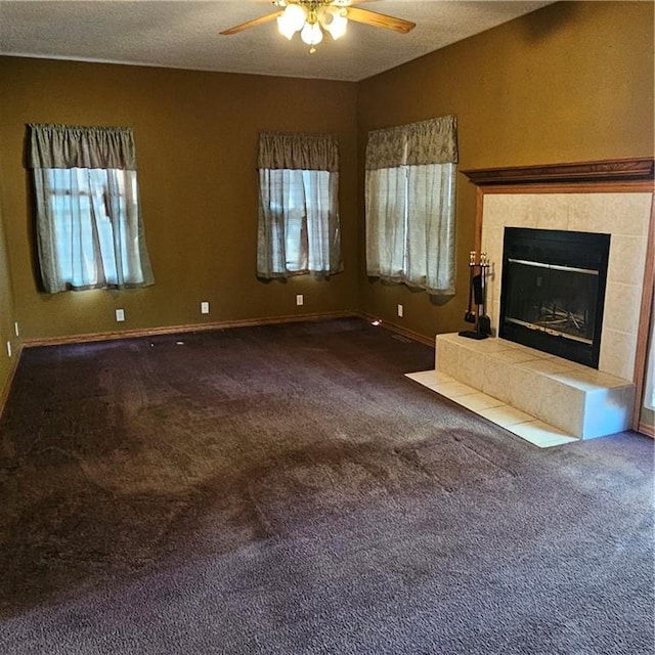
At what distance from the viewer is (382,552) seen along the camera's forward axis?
7.84 feet

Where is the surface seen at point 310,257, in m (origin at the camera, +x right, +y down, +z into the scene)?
(-0.19, -0.80, 6.59)

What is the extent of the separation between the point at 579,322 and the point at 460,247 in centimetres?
151

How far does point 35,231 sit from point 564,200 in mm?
4654

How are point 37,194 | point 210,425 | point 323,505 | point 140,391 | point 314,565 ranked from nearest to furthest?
point 314,565
point 323,505
point 210,425
point 140,391
point 37,194

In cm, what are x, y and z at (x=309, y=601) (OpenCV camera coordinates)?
(-6, 99, 211)

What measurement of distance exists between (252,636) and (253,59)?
5.05 metres

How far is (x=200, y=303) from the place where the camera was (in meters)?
6.33

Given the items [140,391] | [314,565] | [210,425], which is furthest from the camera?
[140,391]

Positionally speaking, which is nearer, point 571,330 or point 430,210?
point 571,330

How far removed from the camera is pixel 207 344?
5785 mm

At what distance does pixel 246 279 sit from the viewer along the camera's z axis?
21.3 ft

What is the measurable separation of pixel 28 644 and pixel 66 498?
98cm

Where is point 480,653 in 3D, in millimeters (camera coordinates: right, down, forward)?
(489, 1042, 1854)

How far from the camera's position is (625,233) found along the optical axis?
3.50 meters

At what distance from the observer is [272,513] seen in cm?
268

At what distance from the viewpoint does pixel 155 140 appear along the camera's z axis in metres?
5.82

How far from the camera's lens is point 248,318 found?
6.58 metres

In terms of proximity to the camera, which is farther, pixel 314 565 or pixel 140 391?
pixel 140 391

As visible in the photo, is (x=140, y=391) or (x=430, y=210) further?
(x=430, y=210)

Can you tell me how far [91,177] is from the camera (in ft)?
18.2

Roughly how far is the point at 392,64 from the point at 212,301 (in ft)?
10.0

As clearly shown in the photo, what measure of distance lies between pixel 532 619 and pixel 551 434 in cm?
167
